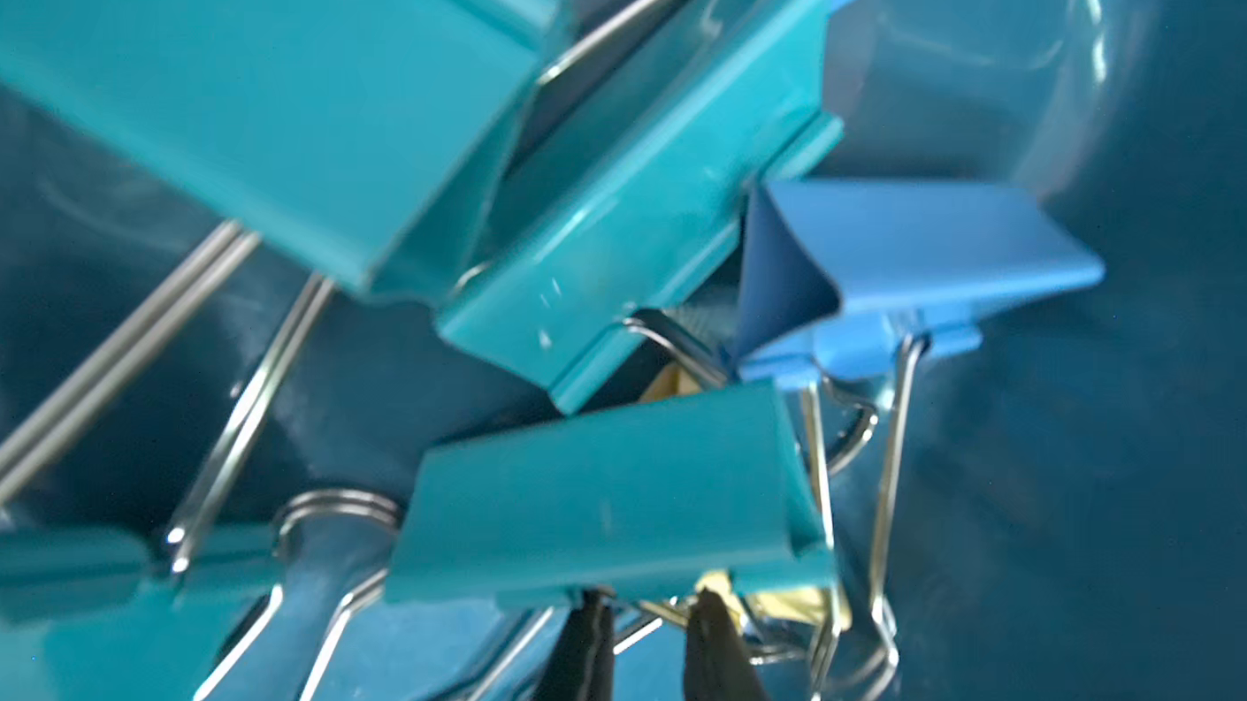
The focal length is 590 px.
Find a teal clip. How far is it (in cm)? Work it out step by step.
Pixel: (612, 230)
Opposite edges: (479, 356), (827, 4)
Apparent size = √((827 - 479)² + (356 - 4)²) = 495 px
Real size ≈ 5.3 cm
Depth = focal length × real size / apparent size = 590 × 5.3 / 495 = 6.3 cm
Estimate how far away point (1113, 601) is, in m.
0.078
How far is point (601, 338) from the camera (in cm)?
7.5
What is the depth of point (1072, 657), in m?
0.080
